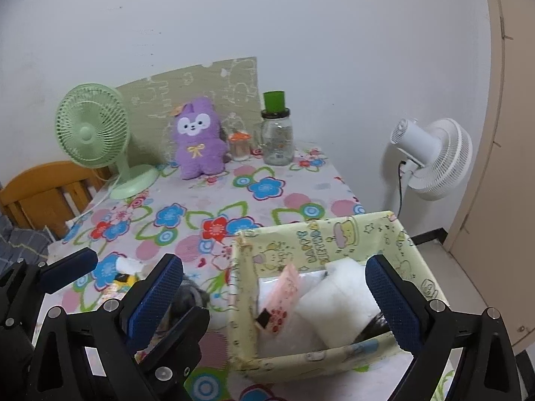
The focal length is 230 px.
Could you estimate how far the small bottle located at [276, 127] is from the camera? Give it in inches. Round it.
~21 in.

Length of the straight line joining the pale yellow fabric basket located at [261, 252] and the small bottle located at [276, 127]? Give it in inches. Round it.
~14 in.

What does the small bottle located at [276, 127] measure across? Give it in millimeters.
~78 mm.

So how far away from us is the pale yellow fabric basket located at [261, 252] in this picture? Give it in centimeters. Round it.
~27 cm.

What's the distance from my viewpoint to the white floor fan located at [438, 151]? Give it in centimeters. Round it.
~57 cm.

